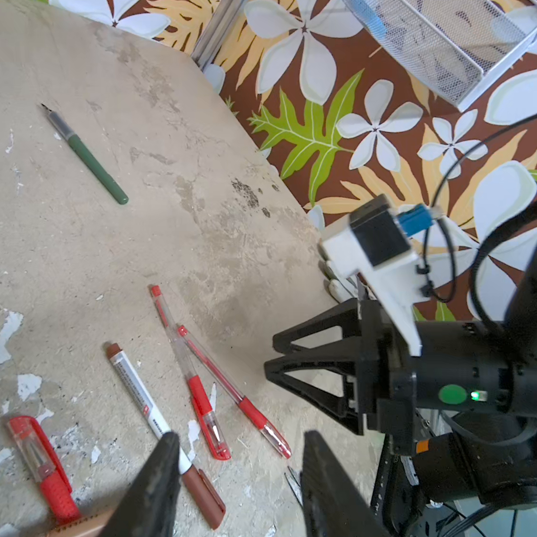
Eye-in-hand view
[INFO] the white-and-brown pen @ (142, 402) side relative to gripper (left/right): Left.
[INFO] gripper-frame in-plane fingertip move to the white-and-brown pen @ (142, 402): Left: 7 cm, then down: 10 cm.
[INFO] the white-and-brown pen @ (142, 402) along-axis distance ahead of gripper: 10 cm.
